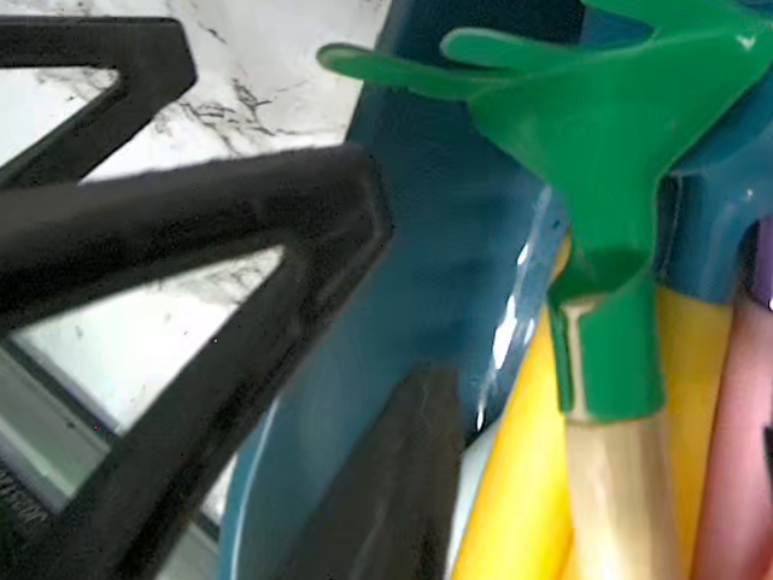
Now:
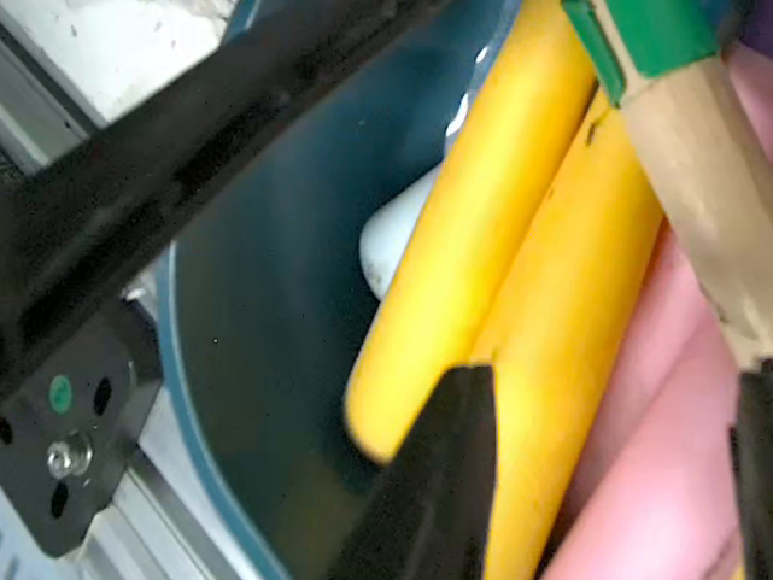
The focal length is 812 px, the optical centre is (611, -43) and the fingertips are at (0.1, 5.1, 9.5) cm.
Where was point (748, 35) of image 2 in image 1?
[753, 290]
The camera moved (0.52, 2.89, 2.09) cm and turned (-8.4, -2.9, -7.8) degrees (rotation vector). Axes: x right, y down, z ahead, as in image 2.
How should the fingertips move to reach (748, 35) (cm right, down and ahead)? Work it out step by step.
Same point in image 1: (753, 290)
Lens distortion: small, but non-square pixels can throw off triangulation
Depth ~ 14.4 cm
Right of the camera = (x - centre x) * depth / focal length = (748 - 611) * 14.4 / 812 = 2.4 cm
Down from the camera = (y - centre y) * depth / focal length = (35 - (-43)) * 14.4 / 812 = 1.4 cm
From the fingertips = (right, down, depth) - fingertips = (2.4, 1.4, 14.4) - (0.1, 5.1, 9.5) = (2.3, -3.7, 4.9) cm
Between the fingers? no
